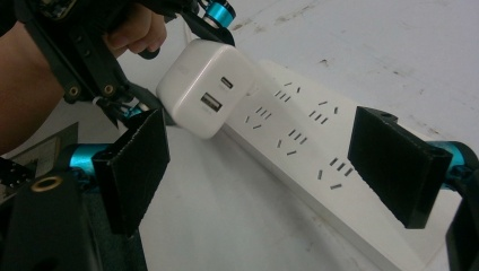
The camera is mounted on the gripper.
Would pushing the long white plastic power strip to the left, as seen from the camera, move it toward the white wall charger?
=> yes
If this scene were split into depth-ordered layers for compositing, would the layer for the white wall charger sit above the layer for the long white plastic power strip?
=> yes
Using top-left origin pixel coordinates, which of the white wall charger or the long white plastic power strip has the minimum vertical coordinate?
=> the white wall charger
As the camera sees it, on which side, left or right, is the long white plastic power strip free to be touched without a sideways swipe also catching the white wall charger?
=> right
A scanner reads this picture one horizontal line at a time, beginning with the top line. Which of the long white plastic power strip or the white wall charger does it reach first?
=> the white wall charger
